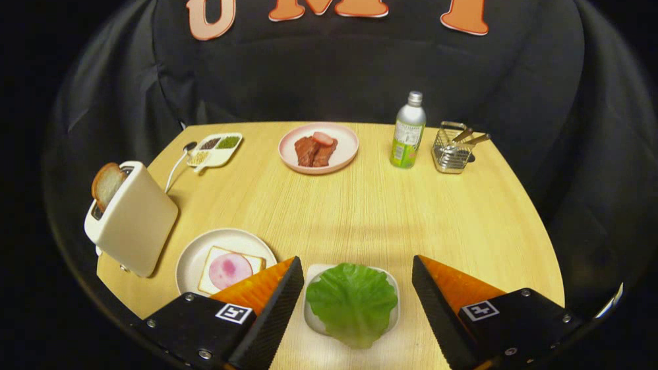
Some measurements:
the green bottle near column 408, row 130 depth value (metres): 0.393
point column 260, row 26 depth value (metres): 0.496
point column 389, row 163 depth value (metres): 0.500
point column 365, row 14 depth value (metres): 0.412
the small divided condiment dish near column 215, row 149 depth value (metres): 0.565
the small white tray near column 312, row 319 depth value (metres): 0.249
